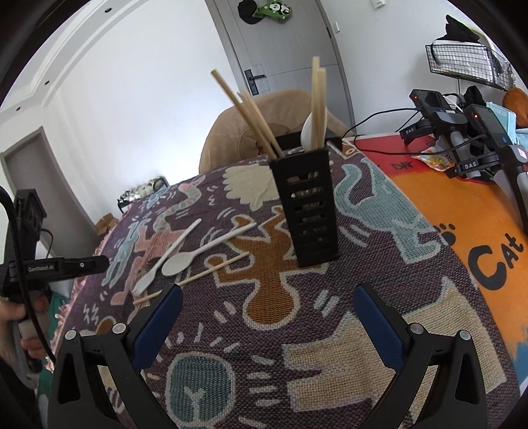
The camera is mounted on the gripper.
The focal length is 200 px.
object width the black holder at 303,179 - 0.044 metres
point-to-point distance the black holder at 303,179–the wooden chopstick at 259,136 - 0.049 metres
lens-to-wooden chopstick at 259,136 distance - 0.135 metres
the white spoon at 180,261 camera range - 0.272 metres
